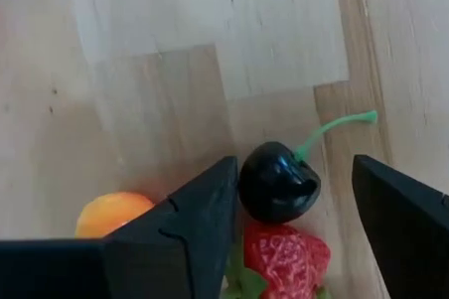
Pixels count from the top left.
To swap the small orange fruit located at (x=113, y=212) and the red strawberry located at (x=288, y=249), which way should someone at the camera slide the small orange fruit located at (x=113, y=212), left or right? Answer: right
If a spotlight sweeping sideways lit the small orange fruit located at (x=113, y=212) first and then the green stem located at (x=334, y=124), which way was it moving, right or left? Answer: right
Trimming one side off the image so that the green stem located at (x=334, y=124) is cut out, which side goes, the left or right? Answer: right
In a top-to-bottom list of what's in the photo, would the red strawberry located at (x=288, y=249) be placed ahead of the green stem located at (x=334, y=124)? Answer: no
